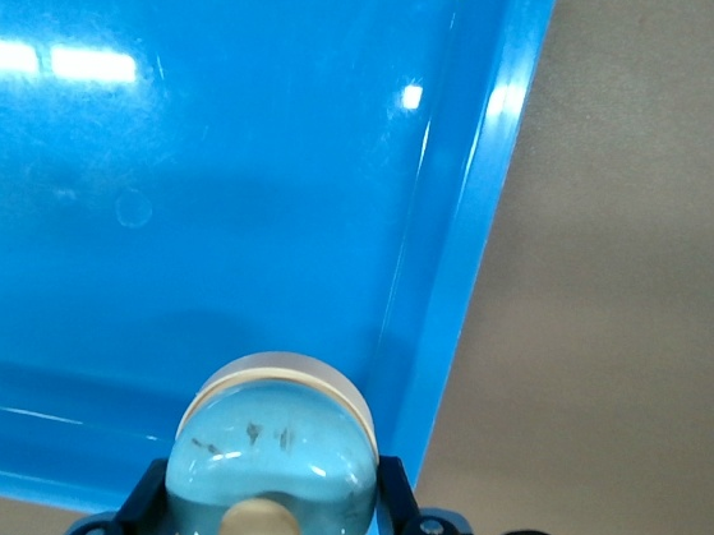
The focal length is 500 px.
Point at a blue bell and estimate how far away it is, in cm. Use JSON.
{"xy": [273, 482], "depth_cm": 12.1}
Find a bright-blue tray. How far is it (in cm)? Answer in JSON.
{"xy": [217, 183], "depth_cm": 20.2}
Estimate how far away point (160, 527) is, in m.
0.134
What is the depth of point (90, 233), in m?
0.211
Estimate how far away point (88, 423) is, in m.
0.236
